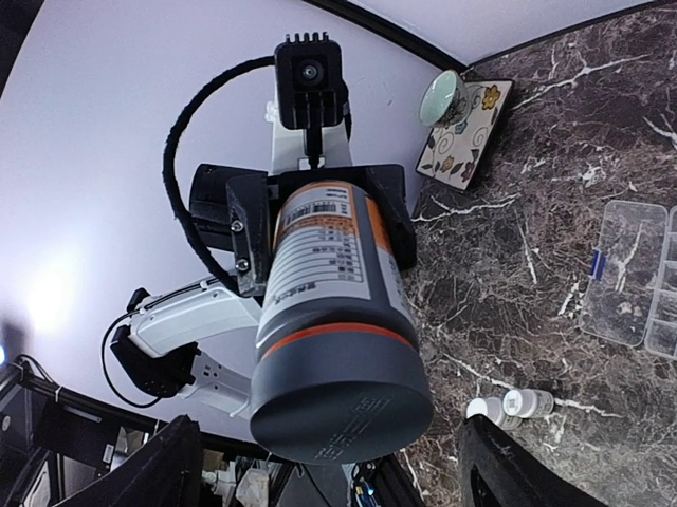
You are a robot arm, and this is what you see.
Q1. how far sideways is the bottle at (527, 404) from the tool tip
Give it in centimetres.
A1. 18.4 cm to the right

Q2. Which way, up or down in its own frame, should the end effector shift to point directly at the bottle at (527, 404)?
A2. down

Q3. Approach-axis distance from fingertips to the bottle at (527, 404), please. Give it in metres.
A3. 0.134 m

